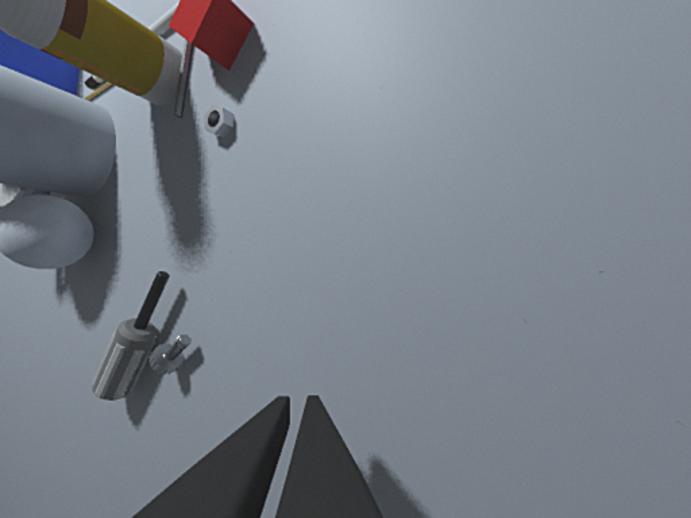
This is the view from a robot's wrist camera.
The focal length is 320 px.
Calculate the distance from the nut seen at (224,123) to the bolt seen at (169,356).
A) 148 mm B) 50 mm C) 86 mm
A
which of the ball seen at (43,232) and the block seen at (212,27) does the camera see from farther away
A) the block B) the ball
B
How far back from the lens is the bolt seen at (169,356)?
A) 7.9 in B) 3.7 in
A
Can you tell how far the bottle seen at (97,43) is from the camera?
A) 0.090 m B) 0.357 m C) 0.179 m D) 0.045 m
C
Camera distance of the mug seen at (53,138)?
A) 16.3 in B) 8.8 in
B
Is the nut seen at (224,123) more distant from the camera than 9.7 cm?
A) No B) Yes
B
